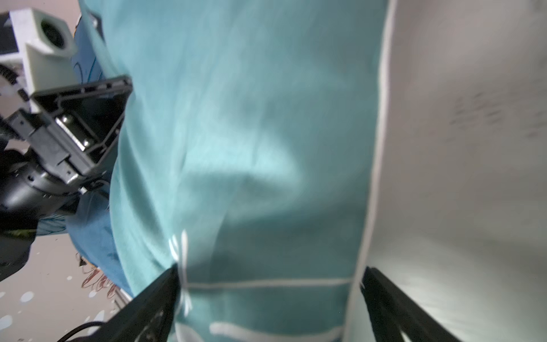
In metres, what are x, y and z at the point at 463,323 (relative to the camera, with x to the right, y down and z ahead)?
(0.110, 0.083, 0.110)

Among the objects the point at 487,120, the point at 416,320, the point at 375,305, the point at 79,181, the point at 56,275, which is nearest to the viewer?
the point at 416,320

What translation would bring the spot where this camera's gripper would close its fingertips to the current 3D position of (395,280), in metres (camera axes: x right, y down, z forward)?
(0.085, 0.021, 0.037)

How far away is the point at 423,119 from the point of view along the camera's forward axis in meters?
0.13

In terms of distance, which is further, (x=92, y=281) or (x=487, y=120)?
(x=92, y=281)

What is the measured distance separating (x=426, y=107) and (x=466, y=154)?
0.04 meters

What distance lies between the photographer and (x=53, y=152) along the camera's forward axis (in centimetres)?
15.0

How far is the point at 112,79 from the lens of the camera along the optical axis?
0.492ft

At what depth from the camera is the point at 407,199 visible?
0.13m

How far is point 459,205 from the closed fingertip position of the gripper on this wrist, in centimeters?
11.7

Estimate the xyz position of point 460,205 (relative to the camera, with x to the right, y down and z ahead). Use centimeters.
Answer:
(11.3, 2.0, 11.4)

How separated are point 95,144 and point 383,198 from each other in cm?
22.6

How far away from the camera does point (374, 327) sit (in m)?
0.09

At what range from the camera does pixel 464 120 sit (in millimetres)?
115

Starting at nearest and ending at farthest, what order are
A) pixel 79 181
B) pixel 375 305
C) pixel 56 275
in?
pixel 375 305
pixel 79 181
pixel 56 275

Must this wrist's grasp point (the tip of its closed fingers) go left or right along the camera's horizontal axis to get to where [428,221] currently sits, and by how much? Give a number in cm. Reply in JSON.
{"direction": "right", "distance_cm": 10.0}

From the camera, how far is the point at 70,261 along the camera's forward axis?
1.983 feet

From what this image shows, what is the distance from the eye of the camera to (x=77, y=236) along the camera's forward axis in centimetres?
30.5

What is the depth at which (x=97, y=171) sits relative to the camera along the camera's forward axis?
0.16m

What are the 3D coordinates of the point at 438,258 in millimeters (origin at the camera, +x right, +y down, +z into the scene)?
(104, 52, 119)

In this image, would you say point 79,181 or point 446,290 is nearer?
point 446,290

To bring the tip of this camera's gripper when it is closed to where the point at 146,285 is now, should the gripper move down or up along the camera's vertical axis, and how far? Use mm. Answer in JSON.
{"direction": "down", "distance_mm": 22}

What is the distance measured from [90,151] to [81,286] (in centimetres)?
75.9

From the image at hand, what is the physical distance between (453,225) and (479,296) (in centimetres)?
3.6

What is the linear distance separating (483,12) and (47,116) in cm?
29.7

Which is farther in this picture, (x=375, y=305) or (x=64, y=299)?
(x=64, y=299)

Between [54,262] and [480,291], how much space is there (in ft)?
3.05
